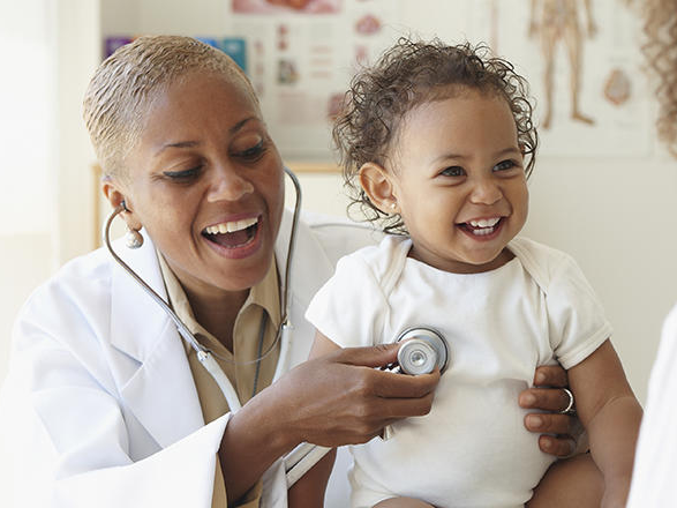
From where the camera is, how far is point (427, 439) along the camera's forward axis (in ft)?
4.29

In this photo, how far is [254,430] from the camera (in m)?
1.38

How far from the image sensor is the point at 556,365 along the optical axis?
131 cm

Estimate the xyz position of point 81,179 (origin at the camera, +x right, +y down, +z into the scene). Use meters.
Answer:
(-0.71, -0.21, 3.28)

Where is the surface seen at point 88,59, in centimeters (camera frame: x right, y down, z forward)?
(-68, -54, 323)

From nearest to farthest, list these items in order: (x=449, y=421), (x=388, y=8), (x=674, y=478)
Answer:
(x=674, y=478)
(x=449, y=421)
(x=388, y=8)

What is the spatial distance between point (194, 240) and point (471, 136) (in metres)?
0.51

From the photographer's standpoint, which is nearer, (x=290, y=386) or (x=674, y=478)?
(x=674, y=478)

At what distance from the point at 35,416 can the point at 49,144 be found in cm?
162

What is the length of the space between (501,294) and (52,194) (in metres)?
2.04

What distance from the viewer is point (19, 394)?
5.29 ft

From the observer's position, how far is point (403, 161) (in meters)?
1.35

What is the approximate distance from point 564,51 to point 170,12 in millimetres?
1366

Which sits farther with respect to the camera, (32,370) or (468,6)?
(468,6)

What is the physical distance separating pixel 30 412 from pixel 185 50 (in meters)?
0.54

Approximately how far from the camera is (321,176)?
3.41 metres

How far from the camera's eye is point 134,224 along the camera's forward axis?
5.61 ft

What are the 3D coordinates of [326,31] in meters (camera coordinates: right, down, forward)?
(-0.04, -0.77, 3.96)

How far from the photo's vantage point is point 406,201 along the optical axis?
52.9 inches

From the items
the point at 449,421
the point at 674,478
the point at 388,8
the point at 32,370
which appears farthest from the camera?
the point at 388,8

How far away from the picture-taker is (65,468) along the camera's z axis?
1487 millimetres

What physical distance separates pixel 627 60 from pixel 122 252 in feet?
8.66

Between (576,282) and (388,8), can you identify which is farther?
(388,8)
